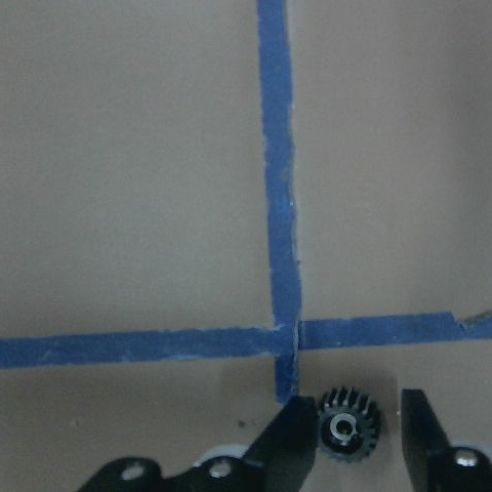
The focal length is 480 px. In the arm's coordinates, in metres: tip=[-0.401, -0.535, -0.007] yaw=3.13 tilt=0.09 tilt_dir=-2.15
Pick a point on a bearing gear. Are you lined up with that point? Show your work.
Bearing gear: at (349, 417)
Going straight down, the gripper lands at: (353, 418)
Gap right in the picture ~ -0.003 m
Gap up in the picture ~ 0.004 m
Picture right, in the arm's axes = (cos(yaw), sin(yaw)) = (cos(3.13), sin(3.13)) = (-1.000, 0.012)
Picture up, in the arm's axes = (-sin(yaw), cos(yaw)) = (-0.012, -1.000)
Move = gap right * picture right + gap up * picture up = -0.003 * (-1.000, 0.012) + 0.004 * (-0.012, -1.000) = (0.003, -0.004) m
Target = tip + move = (-0.401, -0.535) + (0.003, -0.004) = (-0.398, -0.539) m
Length of the move = sqrt(0.003**2 + (-0.004)**2) = 0.005 m
Lined up (within 0.02 m)? 0.005 < 0.02, so yes
